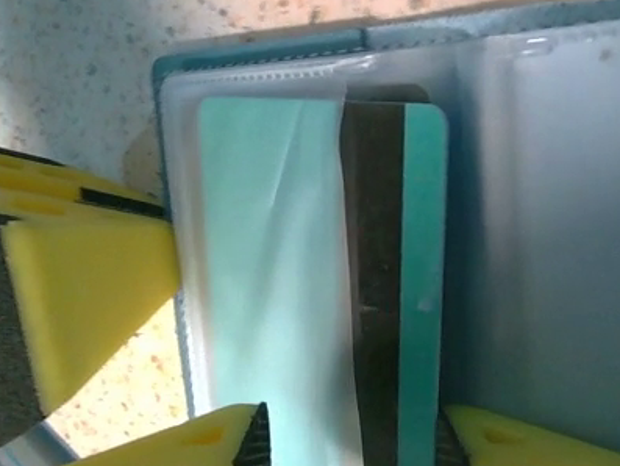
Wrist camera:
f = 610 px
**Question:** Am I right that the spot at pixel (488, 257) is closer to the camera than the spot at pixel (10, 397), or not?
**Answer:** yep

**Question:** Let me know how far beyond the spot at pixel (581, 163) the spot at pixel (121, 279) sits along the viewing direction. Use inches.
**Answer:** 1.8 inches behind.

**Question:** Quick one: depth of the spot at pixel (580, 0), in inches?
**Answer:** Roughly 2.9 inches.

